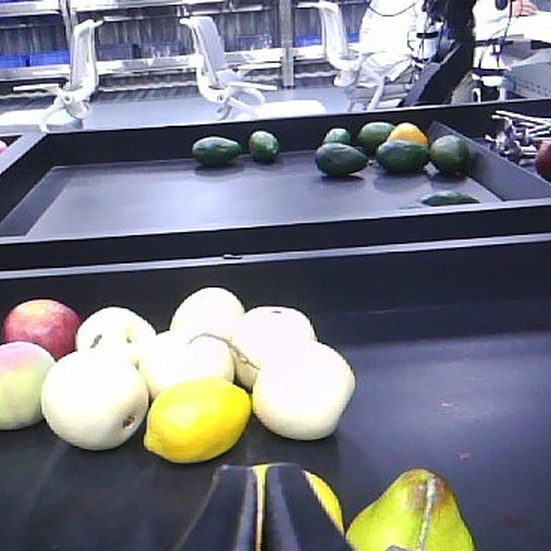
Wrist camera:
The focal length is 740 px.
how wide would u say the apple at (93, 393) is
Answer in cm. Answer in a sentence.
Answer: The real width of the apple at (93, 393) is roughly 8.4 centimeters.
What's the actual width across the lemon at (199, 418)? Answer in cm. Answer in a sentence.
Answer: The lemon at (199, 418) measures 8.1 centimeters across.
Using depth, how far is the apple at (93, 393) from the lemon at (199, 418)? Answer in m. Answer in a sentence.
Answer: A string stretched from the apple at (93, 393) to the lemon at (199, 418) would measure 0.091 meters.
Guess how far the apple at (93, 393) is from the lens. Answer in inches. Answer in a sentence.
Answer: From where the picture was taken, the apple at (93, 393) is about 23.5 inches away.
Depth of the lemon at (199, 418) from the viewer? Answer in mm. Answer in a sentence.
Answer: The range from the camera to the lemon at (199, 418) is 577 millimeters.
